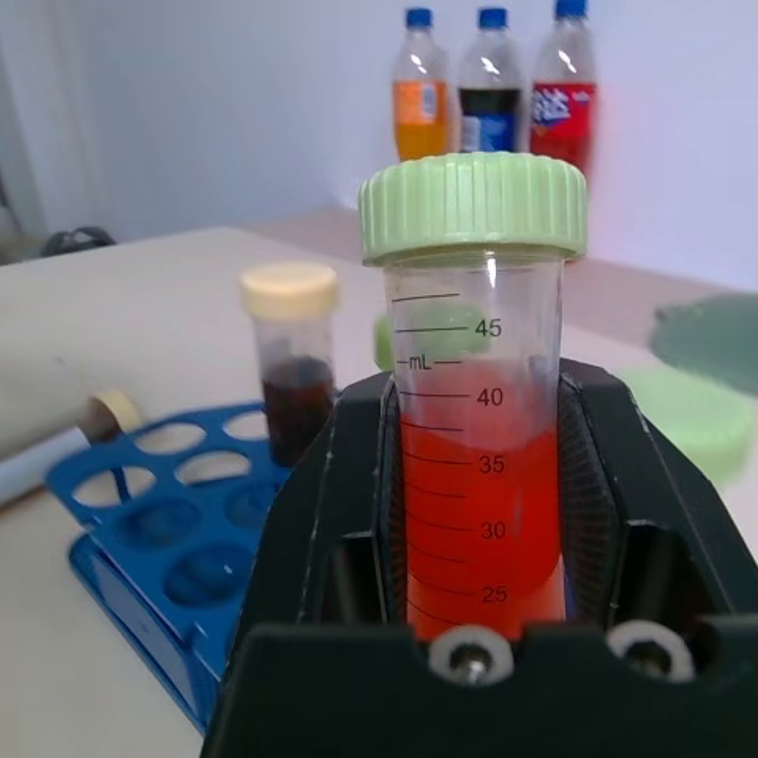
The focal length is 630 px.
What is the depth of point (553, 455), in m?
0.091
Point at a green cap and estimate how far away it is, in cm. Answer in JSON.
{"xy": [468, 198], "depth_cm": 7.6}
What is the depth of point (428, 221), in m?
0.077
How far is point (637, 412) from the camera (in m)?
0.080
